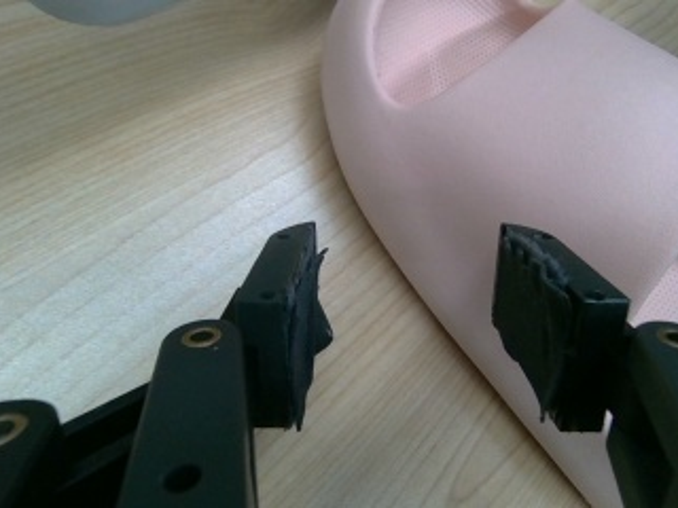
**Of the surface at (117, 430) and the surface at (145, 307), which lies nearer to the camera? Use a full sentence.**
In this photo, of the surface at (117, 430) and the surface at (145, 307), the one closer to the camera is the surface at (117, 430).

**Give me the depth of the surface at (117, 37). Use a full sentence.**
From the lens, the surface at (117, 37) is about 158 mm away.

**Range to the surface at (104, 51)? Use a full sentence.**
The estimated depth of the surface at (104, 51) from the camera is 155 mm.

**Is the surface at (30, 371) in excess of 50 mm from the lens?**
yes

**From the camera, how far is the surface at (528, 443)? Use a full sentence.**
The surface at (528, 443) sits 154 mm from the camera.

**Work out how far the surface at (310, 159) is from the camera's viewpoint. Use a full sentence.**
The surface at (310, 159) lies at roughly 165 mm from the camera.

